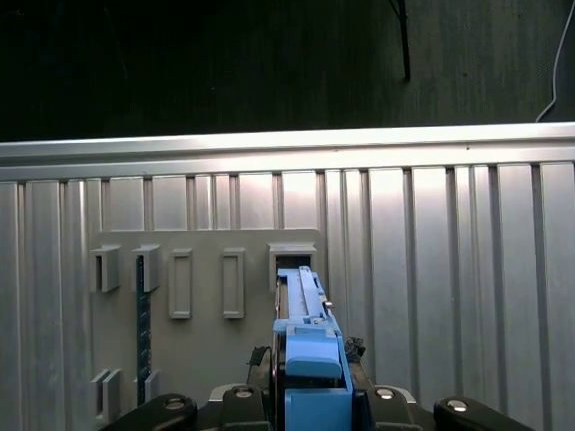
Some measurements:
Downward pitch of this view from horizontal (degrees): 88°
